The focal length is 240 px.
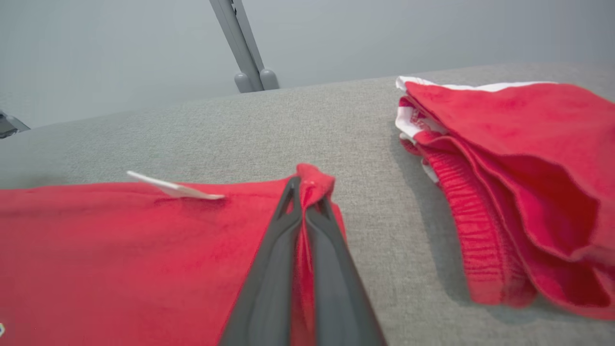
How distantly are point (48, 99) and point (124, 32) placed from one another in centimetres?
49.0

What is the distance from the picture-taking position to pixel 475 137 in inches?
4.41

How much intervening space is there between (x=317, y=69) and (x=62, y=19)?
627 millimetres

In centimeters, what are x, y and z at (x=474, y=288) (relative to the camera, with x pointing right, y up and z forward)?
(7.5, -5.2, 10.2)

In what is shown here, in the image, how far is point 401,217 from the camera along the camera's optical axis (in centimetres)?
15.6

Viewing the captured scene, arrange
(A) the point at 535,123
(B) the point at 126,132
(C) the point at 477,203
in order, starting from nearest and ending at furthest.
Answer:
(C) the point at 477,203, (A) the point at 535,123, (B) the point at 126,132

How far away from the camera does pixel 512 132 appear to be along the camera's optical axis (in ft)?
0.443

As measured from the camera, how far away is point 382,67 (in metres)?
0.552

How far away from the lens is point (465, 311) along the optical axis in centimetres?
11.9

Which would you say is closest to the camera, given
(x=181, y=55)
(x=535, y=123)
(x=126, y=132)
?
(x=535, y=123)

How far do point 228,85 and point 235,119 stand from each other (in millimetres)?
425

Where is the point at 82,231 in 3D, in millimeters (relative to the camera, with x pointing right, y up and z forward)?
(-167, -45, 171)

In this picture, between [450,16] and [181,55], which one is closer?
[450,16]

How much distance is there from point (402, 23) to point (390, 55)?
2.65 inches

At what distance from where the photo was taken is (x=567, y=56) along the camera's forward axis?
46.6 centimetres

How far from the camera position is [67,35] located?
0.564 m

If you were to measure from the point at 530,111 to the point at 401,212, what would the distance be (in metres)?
0.111

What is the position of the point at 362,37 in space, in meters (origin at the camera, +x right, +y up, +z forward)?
(0.122, 0.286, 0.504)

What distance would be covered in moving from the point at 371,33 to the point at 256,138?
0.410 m

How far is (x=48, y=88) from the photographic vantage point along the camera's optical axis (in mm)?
714

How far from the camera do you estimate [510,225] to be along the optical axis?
0.093 meters

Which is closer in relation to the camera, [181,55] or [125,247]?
[125,247]
